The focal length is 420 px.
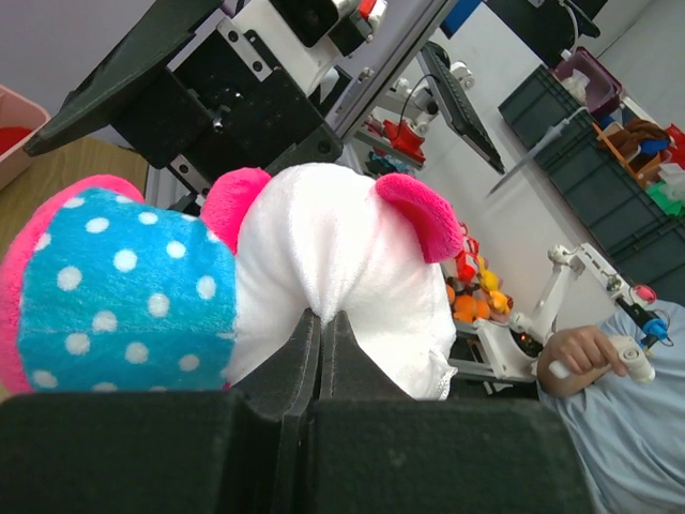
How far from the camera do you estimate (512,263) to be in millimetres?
2433

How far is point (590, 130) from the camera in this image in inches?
87.55

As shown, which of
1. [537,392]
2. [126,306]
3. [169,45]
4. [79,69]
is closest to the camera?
[126,306]

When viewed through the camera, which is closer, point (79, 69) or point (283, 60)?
point (283, 60)

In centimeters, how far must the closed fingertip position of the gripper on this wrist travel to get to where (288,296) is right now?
1.5

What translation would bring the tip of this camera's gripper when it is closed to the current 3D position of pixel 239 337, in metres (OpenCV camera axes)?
(-0.032, 0.009, 0.003)

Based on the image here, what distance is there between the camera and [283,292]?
15.0 centimetres

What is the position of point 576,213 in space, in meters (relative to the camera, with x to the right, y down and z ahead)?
(1.226, -0.257, 2.208)

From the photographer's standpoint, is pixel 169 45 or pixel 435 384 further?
pixel 169 45

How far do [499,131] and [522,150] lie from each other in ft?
0.786

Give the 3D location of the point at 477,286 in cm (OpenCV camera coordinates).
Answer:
(69.0, 12.7, 218.1)

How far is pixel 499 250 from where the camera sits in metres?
2.516

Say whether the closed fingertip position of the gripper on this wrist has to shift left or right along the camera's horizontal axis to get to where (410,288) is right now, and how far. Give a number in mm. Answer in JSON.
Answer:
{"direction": "right", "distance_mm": 31}

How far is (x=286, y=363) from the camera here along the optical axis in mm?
92

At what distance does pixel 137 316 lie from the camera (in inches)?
5.59

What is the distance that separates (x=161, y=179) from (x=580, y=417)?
91.0cm

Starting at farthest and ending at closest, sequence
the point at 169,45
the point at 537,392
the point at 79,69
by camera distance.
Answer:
the point at 537,392 → the point at 79,69 → the point at 169,45

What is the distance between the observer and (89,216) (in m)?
0.154

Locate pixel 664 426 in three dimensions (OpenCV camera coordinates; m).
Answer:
(0.567, 0.293, 0.738)

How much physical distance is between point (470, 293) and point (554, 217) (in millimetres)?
679

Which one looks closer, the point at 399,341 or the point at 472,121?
the point at 399,341

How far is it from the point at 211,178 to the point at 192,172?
0.012 metres

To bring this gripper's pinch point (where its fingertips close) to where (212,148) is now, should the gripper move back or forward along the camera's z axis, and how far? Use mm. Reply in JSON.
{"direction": "forward", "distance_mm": 110}

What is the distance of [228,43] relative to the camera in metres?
0.236

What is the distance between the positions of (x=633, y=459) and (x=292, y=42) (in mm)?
892

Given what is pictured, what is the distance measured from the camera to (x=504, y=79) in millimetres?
2724

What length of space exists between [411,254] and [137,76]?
161mm
